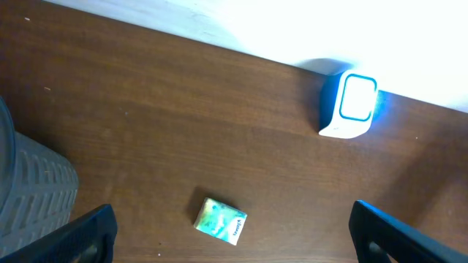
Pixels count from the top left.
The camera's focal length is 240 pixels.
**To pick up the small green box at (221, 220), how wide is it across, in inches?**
2.1 inches.

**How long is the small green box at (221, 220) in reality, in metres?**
0.077 metres.

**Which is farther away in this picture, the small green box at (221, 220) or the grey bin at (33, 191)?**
The small green box.

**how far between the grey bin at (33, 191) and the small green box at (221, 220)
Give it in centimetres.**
25.7 centimetres.

